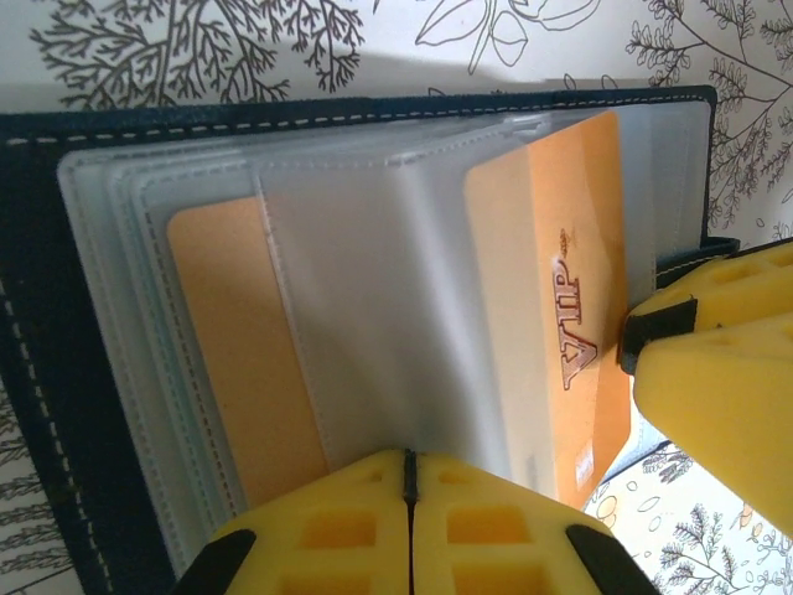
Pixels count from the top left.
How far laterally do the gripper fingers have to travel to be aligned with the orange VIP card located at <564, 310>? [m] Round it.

0.03 meters right.

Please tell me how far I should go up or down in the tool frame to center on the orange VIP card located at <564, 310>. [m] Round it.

0.03 meters up.

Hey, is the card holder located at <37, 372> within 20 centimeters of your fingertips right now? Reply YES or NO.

YES.

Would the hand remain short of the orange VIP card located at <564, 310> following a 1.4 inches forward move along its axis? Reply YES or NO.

NO.

